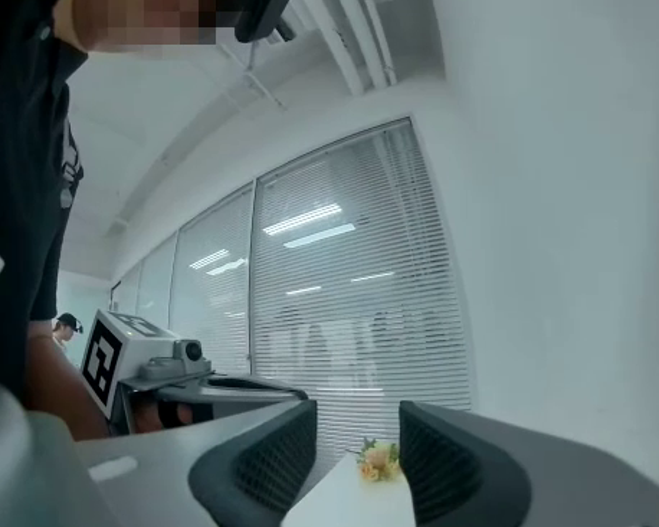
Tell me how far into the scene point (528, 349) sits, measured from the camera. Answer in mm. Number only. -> 559
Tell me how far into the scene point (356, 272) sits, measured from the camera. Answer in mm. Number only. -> 1001
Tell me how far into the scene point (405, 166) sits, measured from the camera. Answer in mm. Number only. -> 1050
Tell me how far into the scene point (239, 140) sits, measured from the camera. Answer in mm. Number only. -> 1966
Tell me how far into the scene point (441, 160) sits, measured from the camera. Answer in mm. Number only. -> 952
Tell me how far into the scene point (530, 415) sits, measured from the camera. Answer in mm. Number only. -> 474
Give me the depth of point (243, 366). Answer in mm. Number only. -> 1156
